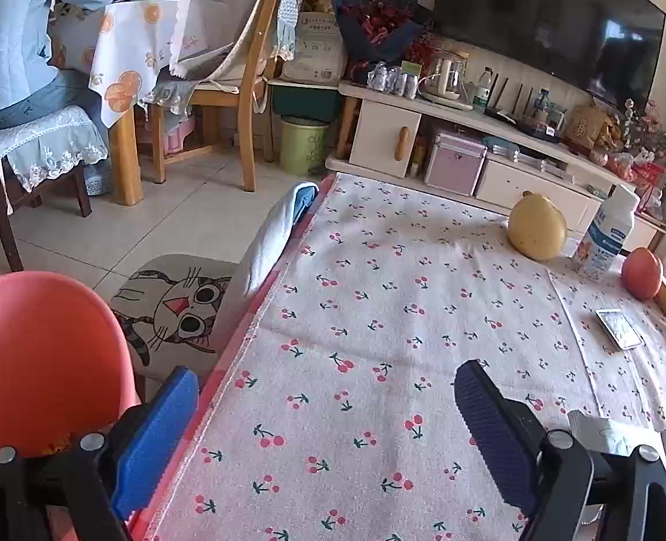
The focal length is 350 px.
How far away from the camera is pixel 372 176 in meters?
1.426

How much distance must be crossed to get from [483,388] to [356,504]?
117mm

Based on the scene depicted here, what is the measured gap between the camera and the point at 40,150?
2.396ft

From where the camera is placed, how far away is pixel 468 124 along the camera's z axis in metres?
1.235

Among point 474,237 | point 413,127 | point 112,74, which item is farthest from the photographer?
point 413,127

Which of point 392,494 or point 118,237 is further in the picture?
point 118,237

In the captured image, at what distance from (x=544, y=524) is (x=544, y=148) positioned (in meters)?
1.560

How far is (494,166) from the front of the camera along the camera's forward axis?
1.292m

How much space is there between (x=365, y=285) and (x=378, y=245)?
65 millimetres

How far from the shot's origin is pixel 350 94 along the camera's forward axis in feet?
4.109

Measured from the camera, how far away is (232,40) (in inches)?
39.29

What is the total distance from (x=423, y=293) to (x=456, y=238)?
120 millimetres

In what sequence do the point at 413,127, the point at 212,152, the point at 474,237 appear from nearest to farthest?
the point at 474,237 → the point at 413,127 → the point at 212,152

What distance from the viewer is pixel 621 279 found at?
0.404 m

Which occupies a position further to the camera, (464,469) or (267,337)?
(267,337)

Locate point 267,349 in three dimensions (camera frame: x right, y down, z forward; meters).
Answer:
(-0.045, 0.054, 0.235)

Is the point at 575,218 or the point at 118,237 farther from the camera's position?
the point at 575,218

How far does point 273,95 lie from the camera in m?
1.388

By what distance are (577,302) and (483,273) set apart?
5.22 inches

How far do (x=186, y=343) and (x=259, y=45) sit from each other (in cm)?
104.1

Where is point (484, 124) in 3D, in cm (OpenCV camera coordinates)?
(61.3, -58.7, 123.7)

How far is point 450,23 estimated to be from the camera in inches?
47.16

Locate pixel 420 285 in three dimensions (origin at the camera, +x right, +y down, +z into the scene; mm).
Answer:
(81, 14, 318)
